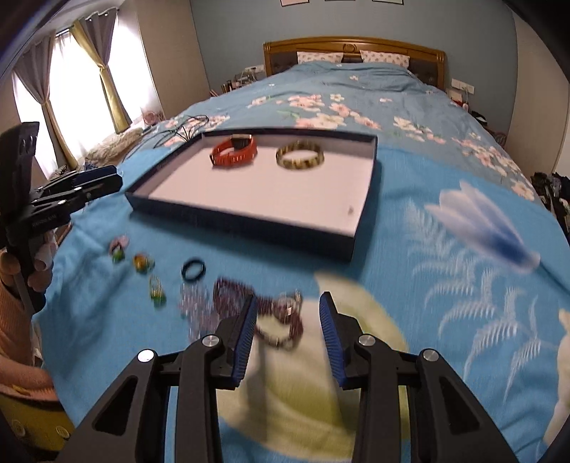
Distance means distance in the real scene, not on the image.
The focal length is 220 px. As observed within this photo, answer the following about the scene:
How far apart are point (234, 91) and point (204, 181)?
1369 mm

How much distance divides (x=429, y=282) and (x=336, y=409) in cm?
11.1

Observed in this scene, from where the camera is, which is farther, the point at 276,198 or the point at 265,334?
the point at 276,198

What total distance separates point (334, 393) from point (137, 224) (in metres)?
0.278

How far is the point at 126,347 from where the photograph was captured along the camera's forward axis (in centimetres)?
13.0

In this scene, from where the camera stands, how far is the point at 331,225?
0.616 feet

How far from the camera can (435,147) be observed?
0.441 m

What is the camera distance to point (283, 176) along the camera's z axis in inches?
9.73

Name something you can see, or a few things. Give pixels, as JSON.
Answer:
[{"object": "plain black ring", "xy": [193, 270]}, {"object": "dark purple beaded bracelet", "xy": [281, 321]}, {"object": "pale crystal-bead bracelet", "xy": [194, 303]}]

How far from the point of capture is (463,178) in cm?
21.2

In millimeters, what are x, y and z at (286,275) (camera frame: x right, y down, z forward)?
(0, 21, 161)

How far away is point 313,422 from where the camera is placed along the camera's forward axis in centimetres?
9.2

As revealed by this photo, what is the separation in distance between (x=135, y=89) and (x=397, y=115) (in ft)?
8.900

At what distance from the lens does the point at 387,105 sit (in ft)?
2.417

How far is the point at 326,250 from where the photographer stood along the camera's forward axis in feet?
0.510

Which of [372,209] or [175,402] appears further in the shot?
[372,209]

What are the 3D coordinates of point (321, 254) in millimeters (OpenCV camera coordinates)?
(27, 6, 162)
